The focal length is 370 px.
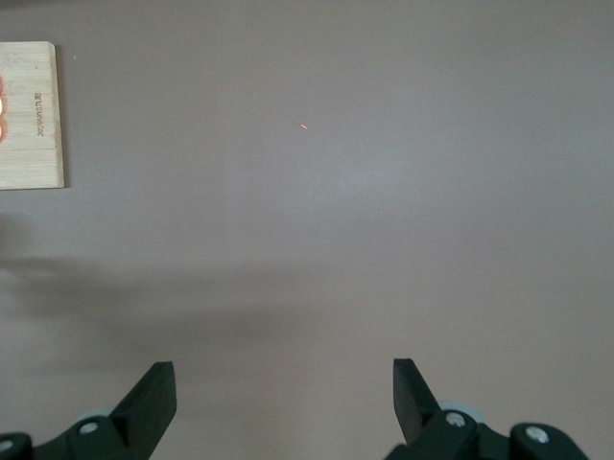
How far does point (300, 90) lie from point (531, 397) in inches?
26.99

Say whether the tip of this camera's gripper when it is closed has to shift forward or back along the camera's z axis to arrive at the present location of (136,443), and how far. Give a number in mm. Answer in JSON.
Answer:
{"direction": "back", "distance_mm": 47}

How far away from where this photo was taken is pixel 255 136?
0.642 meters

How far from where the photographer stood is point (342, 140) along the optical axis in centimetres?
64.3

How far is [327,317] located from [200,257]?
0.812ft

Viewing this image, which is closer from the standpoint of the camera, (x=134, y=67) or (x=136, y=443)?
(x=136, y=443)

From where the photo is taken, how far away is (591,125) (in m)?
0.642

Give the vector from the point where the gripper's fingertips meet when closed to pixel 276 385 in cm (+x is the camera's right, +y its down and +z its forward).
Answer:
(-4.8, 21.7, 50.0)

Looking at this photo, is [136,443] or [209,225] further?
[209,225]

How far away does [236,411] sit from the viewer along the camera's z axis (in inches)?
26.23

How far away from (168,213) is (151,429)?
0.566m

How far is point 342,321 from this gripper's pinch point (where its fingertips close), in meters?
0.509

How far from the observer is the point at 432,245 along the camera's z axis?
0.652 metres

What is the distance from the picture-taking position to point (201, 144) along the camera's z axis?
64.3 centimetres

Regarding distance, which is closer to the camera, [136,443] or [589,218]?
[136,443]

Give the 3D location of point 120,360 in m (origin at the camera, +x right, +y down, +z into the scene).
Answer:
(-0.339, 0.233, 0.661)

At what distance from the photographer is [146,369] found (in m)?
0.661

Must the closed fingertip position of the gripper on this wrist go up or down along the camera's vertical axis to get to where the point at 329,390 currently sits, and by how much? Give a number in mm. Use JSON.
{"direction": "down", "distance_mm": 226}

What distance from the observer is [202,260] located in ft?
2.142

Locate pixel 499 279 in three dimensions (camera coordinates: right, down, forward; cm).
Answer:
(33.7, 8.5, 65.5)

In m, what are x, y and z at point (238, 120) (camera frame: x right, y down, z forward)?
(-0.123, -0.193, 0.641)

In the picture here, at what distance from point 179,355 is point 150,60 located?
20.43 inches

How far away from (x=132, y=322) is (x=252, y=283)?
22.7 cm

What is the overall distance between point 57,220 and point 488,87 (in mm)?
790

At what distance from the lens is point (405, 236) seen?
65.1 cm
